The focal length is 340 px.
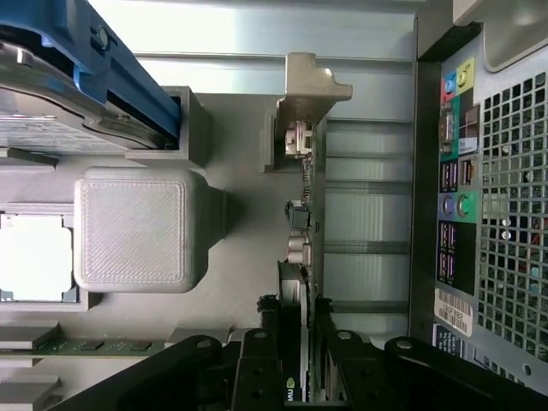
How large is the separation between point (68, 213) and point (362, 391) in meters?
0.20

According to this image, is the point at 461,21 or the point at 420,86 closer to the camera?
the point at 461,21

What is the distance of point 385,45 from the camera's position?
218mm

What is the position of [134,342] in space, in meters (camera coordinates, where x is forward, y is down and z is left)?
(0.210, 0.083, 0.087)

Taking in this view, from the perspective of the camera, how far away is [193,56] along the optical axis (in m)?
0.22

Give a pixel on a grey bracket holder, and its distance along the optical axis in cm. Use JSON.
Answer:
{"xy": [310, 81], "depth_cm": 10.9}

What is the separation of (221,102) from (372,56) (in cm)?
10.3

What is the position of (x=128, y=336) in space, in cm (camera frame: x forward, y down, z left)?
(21.5, 8.2, 9.3)

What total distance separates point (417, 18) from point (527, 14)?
62 mm

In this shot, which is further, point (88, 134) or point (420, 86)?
point (420, 86)

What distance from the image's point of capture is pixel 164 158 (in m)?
0.18

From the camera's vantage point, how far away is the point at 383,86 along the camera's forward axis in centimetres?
21.9

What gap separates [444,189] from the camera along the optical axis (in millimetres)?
199

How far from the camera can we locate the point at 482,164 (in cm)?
16.5

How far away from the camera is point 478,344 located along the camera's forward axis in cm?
16.6

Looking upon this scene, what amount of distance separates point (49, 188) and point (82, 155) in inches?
1.20

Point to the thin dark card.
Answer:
(310, 206)

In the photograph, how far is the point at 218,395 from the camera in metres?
0.10

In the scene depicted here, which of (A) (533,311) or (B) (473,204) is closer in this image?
(A) (533,311)
